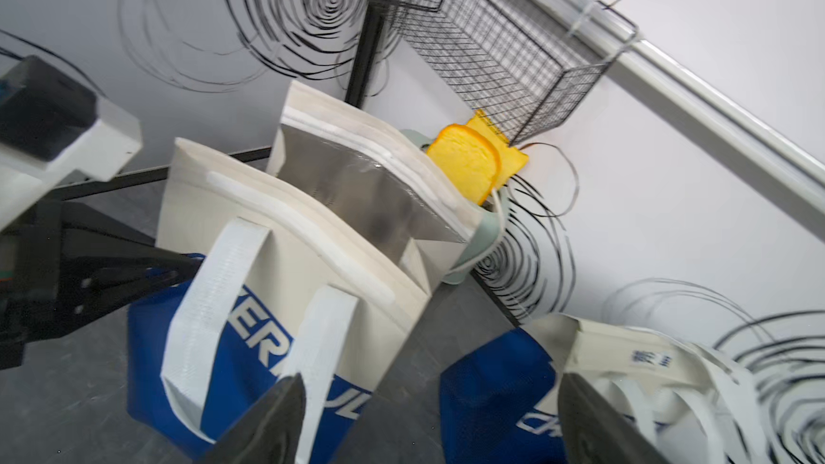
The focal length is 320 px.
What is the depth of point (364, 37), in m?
0.627
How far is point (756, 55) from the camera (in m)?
0.330
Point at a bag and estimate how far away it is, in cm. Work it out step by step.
Location: (658, 378)
Edge pixels: (441, 406), (756, 395)
Span in the image = √((756 − 441)² + (406 − 395)²) = 315 px
Actual span ≈ 31.6 cm
Depth = focal length × actual span ÷ span in the image = 320 × 31.6 ÷ 315 = 32.1 cm
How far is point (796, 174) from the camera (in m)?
0.312
